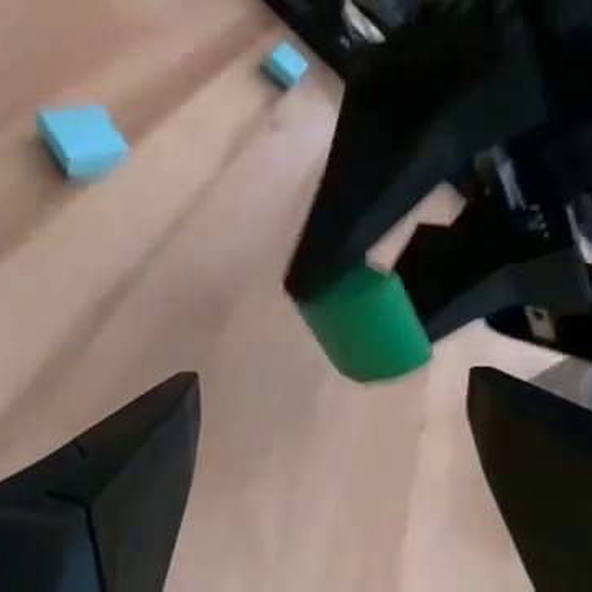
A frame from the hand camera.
Question: Is the green wooden half-cylinder block leftward or rightward of the gripper?
Answer: right

Question: Find the gripper-frame vertical offset from the pointing axis to the green wooden half-cylinder block.
Answer: 0.2 inches up

